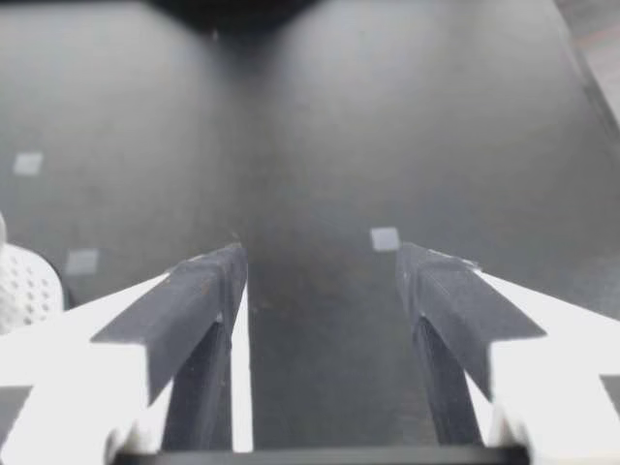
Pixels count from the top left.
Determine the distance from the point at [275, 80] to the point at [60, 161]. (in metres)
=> 0.185 m.
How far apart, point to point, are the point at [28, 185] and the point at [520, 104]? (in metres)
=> 0.394 m.
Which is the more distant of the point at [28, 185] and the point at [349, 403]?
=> The point at [28, 185].
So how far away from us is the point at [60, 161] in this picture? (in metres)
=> 0.473 m.
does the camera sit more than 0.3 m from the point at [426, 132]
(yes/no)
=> Yes.
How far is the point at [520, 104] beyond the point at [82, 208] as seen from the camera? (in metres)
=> 0.068 m.
